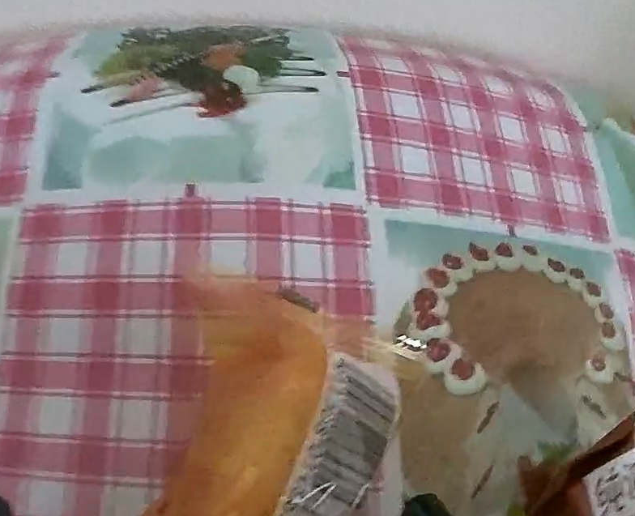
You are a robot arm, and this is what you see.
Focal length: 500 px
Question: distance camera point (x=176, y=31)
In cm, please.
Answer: around 20.9 centimeters

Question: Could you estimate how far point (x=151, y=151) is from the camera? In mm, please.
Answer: around 168 millimeters

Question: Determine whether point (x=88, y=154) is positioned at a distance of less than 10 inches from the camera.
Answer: yes

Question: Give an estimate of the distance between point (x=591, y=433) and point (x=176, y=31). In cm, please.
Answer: around 23.6 centimeters

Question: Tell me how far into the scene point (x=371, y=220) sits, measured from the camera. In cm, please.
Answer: around 17.3 centimeters

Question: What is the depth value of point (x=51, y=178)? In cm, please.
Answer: around 15.9 centimeters

